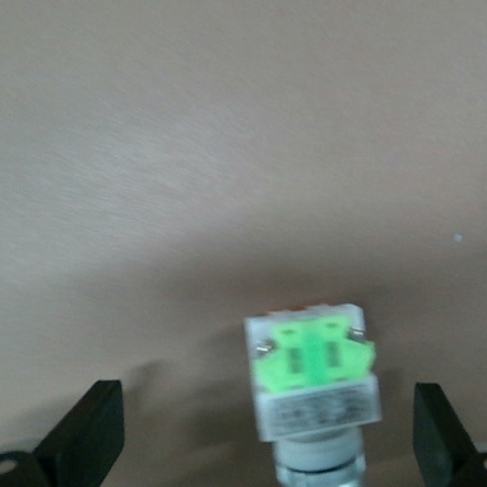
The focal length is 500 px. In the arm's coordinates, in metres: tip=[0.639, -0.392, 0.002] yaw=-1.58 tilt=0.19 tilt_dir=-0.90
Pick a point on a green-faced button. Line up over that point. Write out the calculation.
Green-faced button: at (312, 361)
Going straight down, the gripper lands at: (270, 393)
Gap right in the image ≈ 0.014 m
Gap up in the image ≈ 0.012 m
Image right, in the arm's axes = (cos(yaw), sin(yaw)) = (cos(-1.58), sin(-1.58)) = (-0.009, -1.000)
Image up, in the arm's axes = (-sin(yaw), cos(yaw)) = (1.000, -0.009)
Move = gap right × image right + gap up × image up = 0.014 × (-0.009, -1.000) + 0.012 × (1.000, -0.009) = (0.012, -0.014) m
Target = tip + move = (0.639, -0.392) + (0.012, -0.014) = (0.651, -0.406) m
Distance to move = √(0.012² + (-0.014)²) = 0.018 m
Already lined up (within 0.02 m)? 0.018 < 0.02, so yes
